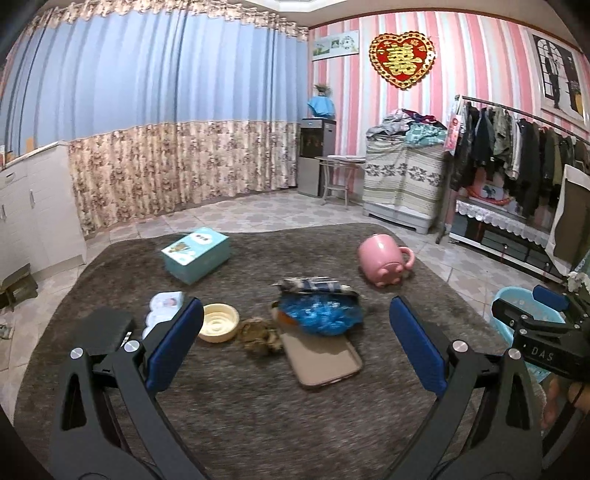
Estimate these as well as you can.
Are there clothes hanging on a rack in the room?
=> Yes, clothes are hanging on a rack on the right side of the room.
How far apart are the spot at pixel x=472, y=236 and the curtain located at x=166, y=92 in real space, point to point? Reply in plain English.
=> The distance of the spot at pixel x=472, y=236 from the curtain located at x=166, y=92 is about 10.4 feet.
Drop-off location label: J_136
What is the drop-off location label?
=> J_136
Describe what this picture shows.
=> Robot gripper arms reach over a dark rug scattered with household items, in a room with long curtains, striped pink walls and a rack of clothes.
